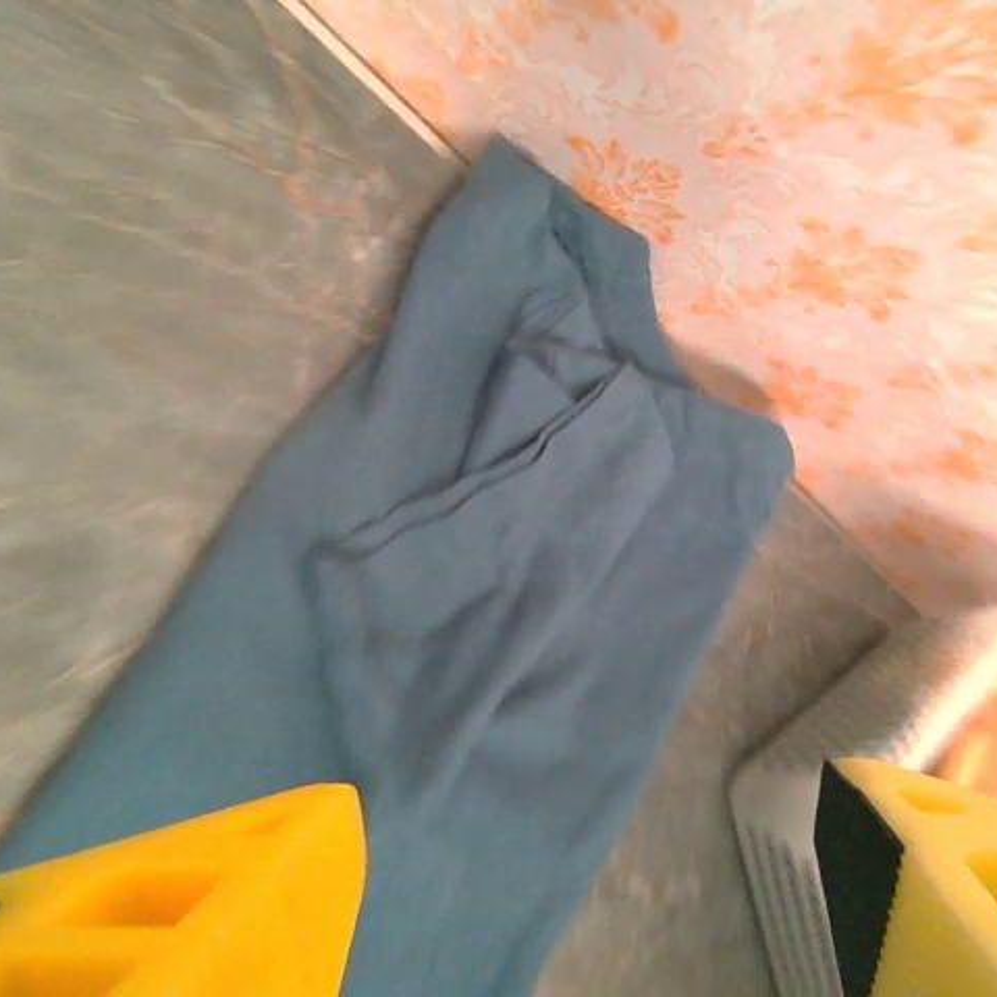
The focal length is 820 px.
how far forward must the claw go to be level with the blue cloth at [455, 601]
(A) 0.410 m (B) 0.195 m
B
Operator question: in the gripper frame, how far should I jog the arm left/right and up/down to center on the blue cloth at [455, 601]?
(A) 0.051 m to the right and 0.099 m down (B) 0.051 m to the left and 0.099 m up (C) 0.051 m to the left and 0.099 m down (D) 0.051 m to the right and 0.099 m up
C
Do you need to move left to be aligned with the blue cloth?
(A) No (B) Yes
B
